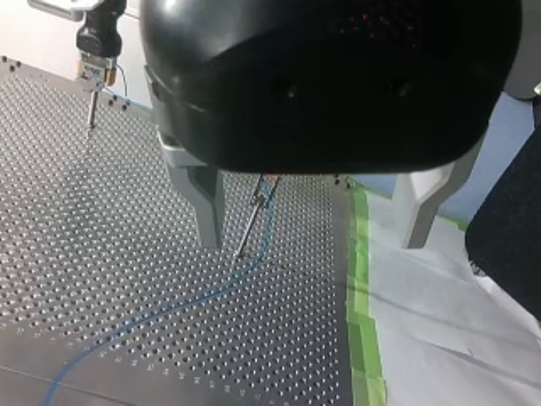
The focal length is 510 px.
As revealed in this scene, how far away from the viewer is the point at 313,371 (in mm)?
716

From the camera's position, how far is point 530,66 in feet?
4.882

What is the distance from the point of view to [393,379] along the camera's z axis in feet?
2.482

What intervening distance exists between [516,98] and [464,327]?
0.891 metres

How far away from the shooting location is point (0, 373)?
22.29 inches

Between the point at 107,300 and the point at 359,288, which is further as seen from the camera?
the point at 359,288

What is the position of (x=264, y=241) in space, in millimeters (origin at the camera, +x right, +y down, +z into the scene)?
(-11, 68, 914)

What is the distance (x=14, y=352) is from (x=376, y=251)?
66.6cm

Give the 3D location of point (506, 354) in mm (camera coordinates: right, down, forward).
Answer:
(417, 268, 903)

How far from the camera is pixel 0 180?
0.814 meters

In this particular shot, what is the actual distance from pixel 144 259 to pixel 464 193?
2.974ft

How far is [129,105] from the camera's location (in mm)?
1140

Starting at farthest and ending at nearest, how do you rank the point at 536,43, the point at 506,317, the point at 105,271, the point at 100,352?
the point at 536,43 > the point at 506,317 > the point at 105,271 > the point at 100,352

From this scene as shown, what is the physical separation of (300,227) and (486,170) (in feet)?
2.223

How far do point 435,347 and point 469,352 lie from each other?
6.8 centimetres

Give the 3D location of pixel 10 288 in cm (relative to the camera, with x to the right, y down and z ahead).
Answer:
(-33.4, 11.0, 66.1)

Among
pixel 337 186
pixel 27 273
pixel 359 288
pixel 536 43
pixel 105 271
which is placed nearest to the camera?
pixel 27 273

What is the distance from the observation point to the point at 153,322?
691 millimetres

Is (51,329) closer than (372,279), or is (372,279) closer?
(51,329)

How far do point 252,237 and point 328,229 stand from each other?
18.2cm

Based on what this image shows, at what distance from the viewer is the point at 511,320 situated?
39.29 inches

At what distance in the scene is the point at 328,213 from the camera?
106.1 centimetres

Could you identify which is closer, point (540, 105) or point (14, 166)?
point (14, 166)
